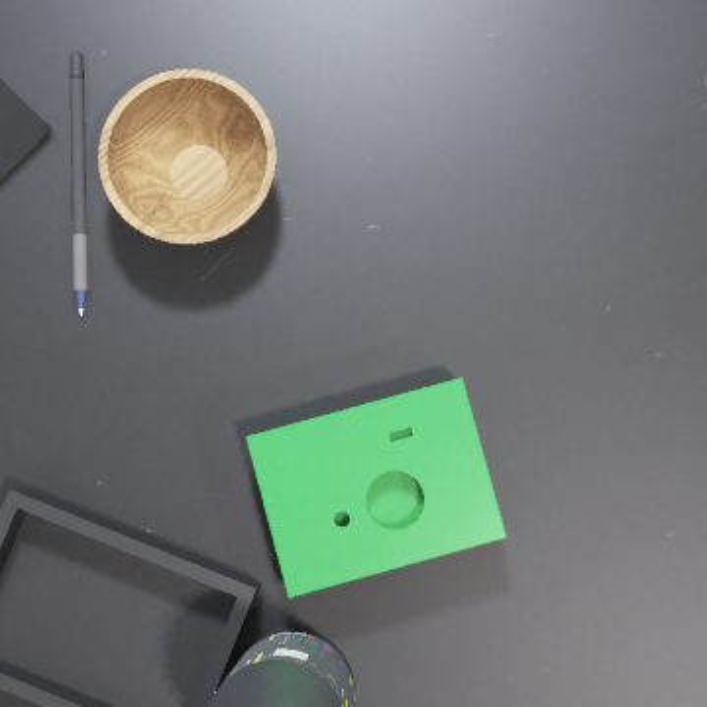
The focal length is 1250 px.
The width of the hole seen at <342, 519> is 0.8 cm.
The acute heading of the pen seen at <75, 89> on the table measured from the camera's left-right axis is 88°.
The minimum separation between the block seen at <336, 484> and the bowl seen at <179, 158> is 10.2 cm.
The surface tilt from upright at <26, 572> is 90°.
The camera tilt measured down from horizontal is 85°.
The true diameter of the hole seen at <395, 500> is 3.0 cm.
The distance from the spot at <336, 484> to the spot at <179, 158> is 20.0 cm.
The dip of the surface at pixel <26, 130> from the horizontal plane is 59°.
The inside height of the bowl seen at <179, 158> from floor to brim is 3.9 cm.
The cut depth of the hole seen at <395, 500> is 1.3 cm.
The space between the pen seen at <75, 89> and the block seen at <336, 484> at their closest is 11.4 cm.
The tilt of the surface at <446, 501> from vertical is 90°.
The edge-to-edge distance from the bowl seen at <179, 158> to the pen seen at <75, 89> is 2.9 cm.
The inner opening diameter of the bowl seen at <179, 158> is 8.3 cm.
